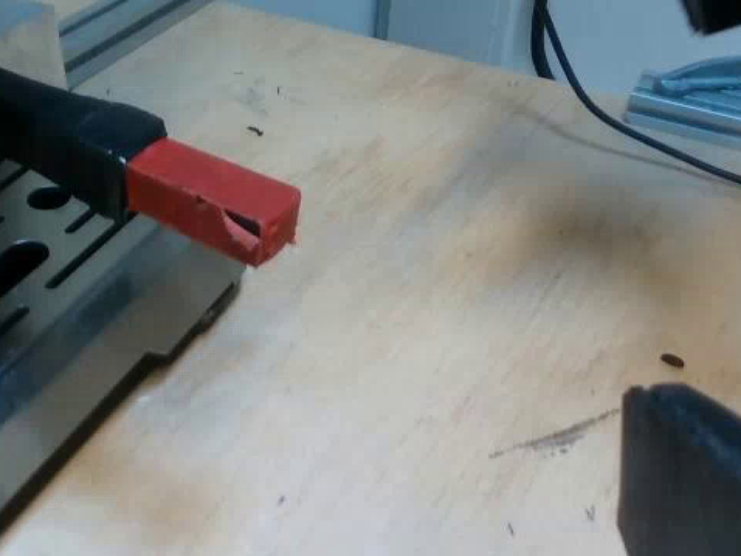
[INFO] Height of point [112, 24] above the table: 2.4 cm.
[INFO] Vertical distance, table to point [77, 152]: 14.7 cm.
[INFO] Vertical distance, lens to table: 29.1 cm.
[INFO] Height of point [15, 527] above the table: 0.0 cm.
